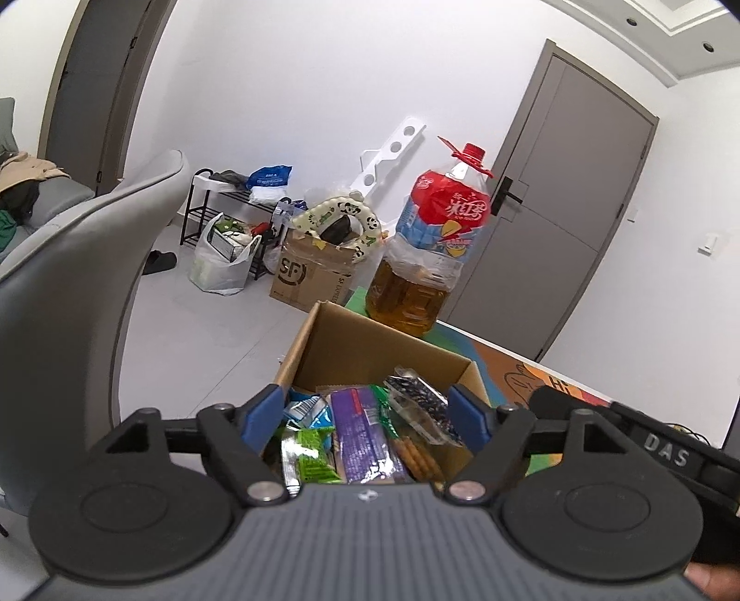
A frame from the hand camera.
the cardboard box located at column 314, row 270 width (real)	0.39 metres
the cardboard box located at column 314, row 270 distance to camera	1.72 metres
